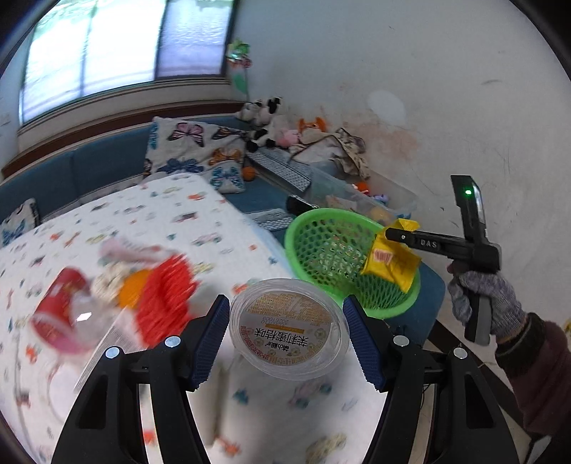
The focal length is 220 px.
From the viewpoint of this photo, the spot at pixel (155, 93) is 1258 mm away.
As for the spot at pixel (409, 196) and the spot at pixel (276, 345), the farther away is the spot at pixel (409, 196).
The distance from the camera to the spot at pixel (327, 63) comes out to 892 mm.
